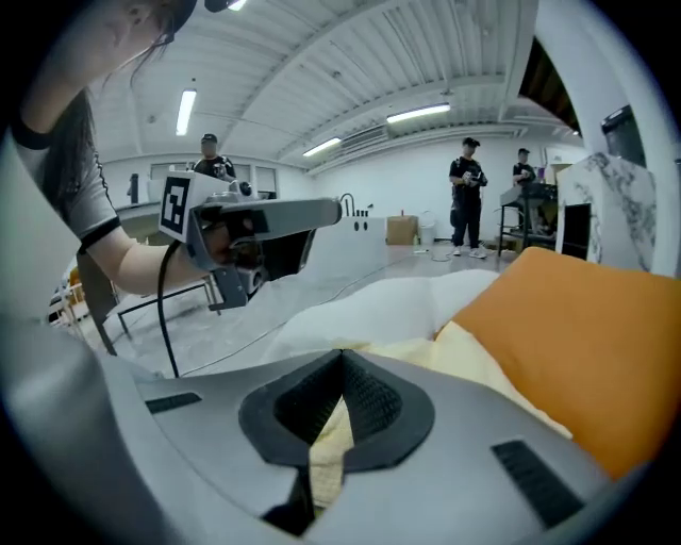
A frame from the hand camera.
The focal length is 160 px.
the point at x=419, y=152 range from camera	319.8 centimeters
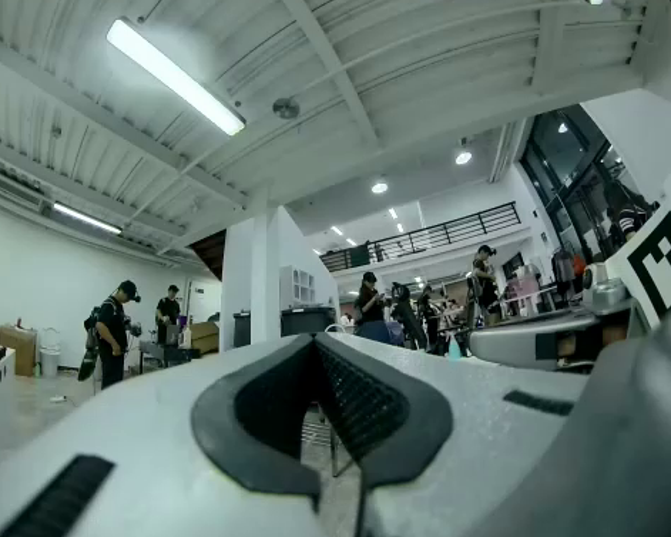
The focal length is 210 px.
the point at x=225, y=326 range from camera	267.2 centimeters
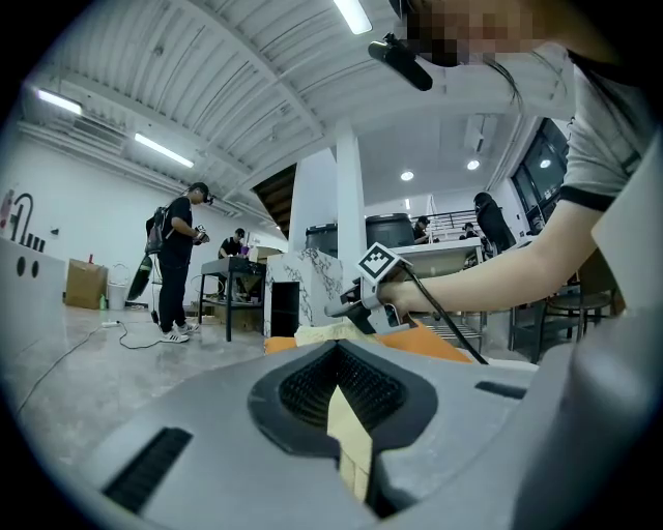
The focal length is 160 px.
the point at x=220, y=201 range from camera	313.7 centimeters
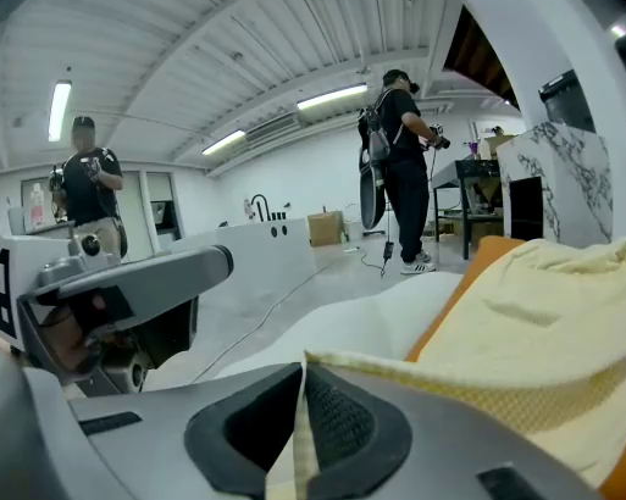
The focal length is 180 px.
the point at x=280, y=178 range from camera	449.9 centimeters
